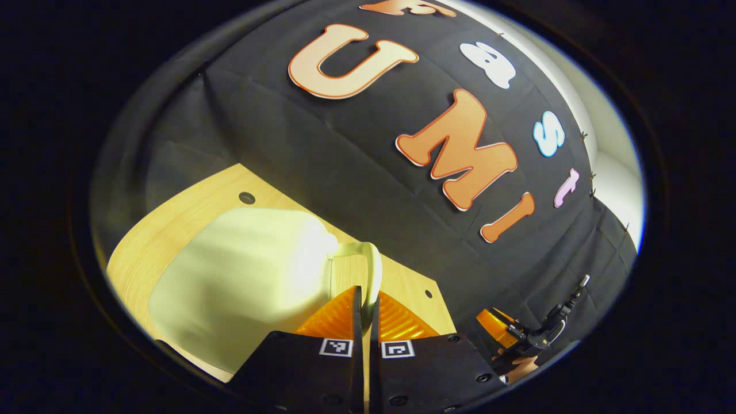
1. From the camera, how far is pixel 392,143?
483 millimetres
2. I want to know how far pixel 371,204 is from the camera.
614 millimetres
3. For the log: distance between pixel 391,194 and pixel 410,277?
450 millimetres
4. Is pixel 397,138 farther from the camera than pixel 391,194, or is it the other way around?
pixel 391,194
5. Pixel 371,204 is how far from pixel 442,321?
652 millimetres
